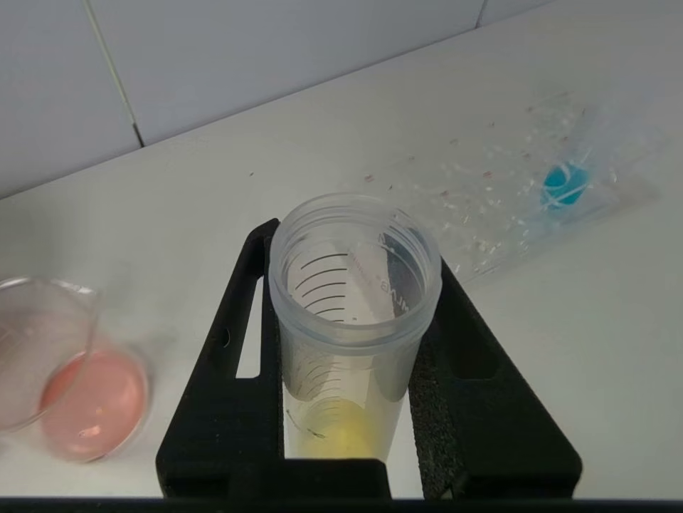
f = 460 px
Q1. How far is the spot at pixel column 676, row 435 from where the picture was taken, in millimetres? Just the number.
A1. 322

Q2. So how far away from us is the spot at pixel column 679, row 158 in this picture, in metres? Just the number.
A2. 0.459

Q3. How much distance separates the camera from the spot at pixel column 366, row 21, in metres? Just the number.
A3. 0.453

